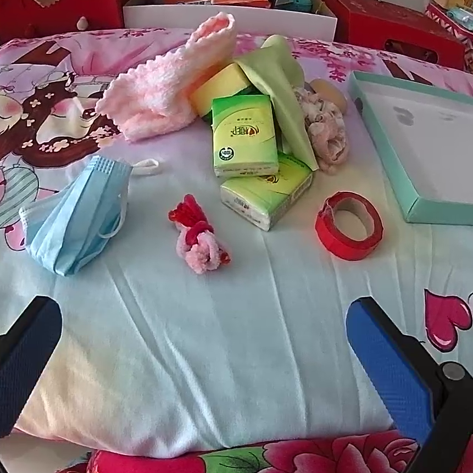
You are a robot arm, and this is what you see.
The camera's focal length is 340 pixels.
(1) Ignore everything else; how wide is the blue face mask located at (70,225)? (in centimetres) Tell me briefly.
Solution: The blue face mask located at (70,225): about 4.9 cm.
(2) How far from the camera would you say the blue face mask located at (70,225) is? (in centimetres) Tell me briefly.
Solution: About 21.3 cm.
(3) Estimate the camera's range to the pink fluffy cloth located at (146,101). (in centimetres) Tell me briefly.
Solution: I'd estimate 29.5 cm.
